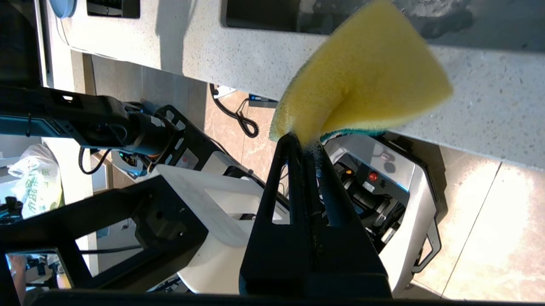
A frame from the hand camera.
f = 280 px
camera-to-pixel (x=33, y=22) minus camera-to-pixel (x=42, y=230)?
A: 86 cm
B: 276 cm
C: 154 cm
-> A
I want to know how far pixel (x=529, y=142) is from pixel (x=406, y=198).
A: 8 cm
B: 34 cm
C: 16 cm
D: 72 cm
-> D
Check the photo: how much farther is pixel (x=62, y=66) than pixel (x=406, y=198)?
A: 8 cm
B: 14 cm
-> B
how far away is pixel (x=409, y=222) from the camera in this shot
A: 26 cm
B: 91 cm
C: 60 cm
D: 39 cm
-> B
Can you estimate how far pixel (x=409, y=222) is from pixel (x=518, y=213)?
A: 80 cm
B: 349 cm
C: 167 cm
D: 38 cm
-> D
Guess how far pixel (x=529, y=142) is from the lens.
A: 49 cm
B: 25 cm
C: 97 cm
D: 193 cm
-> B
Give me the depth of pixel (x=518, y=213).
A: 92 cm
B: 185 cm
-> A
